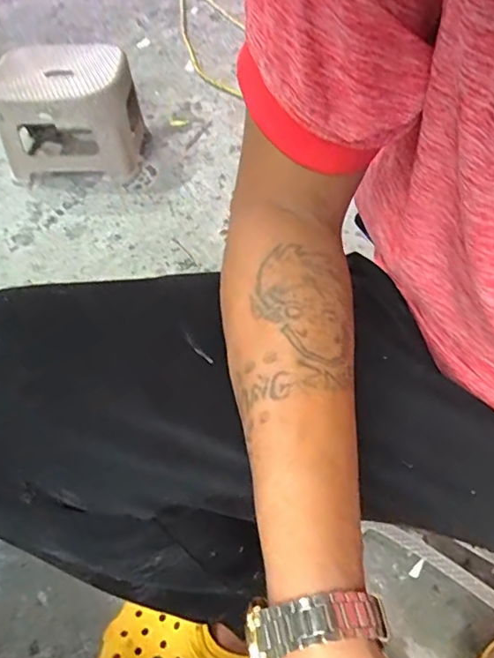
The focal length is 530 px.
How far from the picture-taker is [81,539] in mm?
287

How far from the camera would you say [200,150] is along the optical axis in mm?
1204

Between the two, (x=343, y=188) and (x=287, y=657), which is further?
(x=343, y=188)

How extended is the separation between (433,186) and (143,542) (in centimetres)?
25.3

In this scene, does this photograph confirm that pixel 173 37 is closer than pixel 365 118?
No

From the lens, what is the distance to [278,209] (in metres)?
0.307

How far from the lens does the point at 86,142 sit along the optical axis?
1167mm

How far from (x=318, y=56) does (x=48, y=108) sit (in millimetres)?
915

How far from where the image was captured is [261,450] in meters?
0.243

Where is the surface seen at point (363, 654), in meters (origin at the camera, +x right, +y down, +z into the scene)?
(0.041, 0.115, 0.183)

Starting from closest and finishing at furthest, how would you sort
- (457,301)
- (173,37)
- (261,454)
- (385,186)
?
(261,454) < (457,301) < (385,186) < (173,37)

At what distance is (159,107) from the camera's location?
131.3 centimetres

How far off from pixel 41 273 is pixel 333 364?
79.5cm

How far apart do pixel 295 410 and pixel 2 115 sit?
3.307 feet

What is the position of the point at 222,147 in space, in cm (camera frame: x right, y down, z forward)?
(-5.5, -40.4, 120.9)

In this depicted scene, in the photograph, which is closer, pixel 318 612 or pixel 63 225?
pixel 318 612

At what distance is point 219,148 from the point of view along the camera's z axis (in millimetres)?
1209

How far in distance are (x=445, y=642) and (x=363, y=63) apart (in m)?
0.596

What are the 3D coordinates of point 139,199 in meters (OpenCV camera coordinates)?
(-0.215, -0.257, 1.072)

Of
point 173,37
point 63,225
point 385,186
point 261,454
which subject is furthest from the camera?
point 173,37

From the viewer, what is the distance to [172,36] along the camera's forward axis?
5.274 ft

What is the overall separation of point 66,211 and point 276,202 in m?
0.851

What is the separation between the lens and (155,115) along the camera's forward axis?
4.203ft
